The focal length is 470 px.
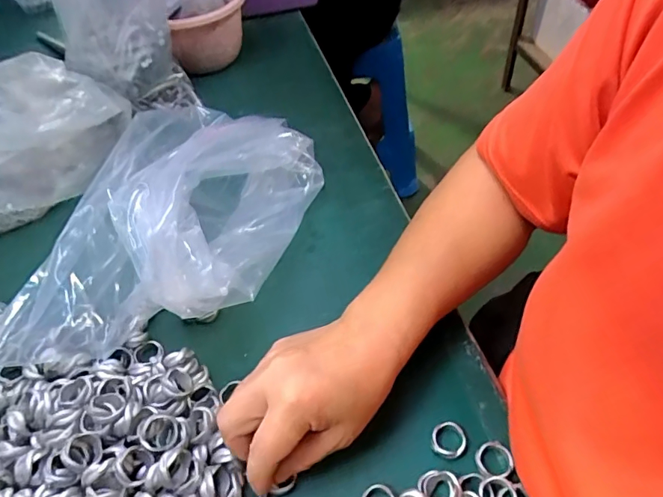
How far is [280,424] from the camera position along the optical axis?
0.26 metres

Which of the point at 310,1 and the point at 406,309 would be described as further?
the point at 310,1

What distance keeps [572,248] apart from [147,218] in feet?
0.80

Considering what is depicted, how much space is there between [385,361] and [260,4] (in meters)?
0.59

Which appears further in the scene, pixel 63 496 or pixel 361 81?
pixel 361 81

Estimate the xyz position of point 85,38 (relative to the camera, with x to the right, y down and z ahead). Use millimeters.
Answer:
(-274, -234, 523)

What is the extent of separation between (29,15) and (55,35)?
0.14 metres

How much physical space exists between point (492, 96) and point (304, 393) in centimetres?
150.9

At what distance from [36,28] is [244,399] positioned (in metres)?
0.90

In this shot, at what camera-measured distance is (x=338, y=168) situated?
497 mm

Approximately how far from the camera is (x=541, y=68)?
1.41 m

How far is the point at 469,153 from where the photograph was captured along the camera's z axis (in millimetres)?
361

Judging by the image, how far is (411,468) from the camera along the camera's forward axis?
1.019 feet

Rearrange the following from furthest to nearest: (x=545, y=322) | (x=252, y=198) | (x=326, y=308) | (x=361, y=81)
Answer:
1. (x=361, y=81)
2. (x=252, y=198)
3. (x=326, y=308)
4. (x=545, y=322)

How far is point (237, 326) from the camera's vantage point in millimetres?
403

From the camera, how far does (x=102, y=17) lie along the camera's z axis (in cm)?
50.7

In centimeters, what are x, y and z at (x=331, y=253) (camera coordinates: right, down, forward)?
(0.0, 0.5, 43.5)

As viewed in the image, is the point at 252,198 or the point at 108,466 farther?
the point at 252,198

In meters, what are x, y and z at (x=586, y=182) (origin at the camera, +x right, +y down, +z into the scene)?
(0.129, -0.033, 0.237)

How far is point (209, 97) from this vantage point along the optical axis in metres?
0.66

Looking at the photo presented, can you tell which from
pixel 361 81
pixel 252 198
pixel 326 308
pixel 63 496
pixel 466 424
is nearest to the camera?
pixel 63 496

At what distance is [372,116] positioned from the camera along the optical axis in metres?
1.20

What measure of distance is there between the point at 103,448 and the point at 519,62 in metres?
1.53
